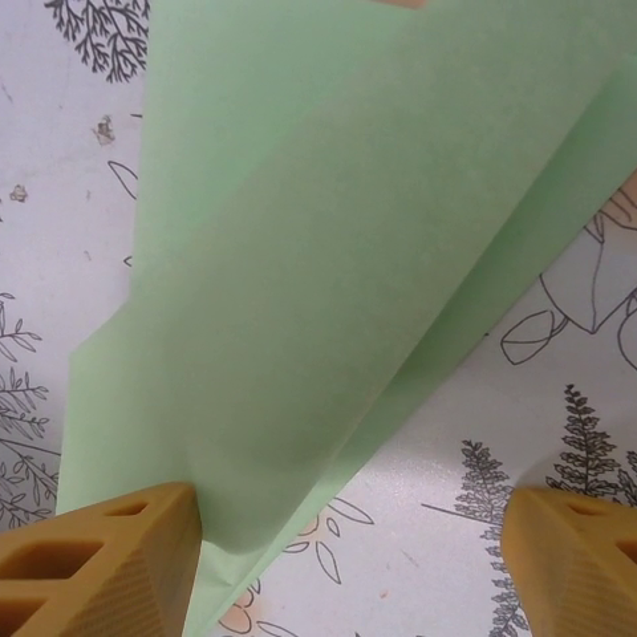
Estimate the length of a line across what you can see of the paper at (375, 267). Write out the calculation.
True size: about 4.4 cm
Opposite edges: (256, 154), (464, 351)
Size in the image = sqrt((464 - 256)^2 + (351 - 154)^2) = 286 px
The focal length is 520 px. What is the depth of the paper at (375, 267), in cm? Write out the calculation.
Depth = focal length * true size / size in the image = 520 * 4.4 / 286 = 8.0 cm
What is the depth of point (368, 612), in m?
0.108
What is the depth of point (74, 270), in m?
0.105
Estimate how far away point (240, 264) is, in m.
0.083
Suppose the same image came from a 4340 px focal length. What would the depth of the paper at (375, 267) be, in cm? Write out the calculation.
Depth = focal length * true size / size in the image = 4340 * 4.4 / 286 = 66.8 cm
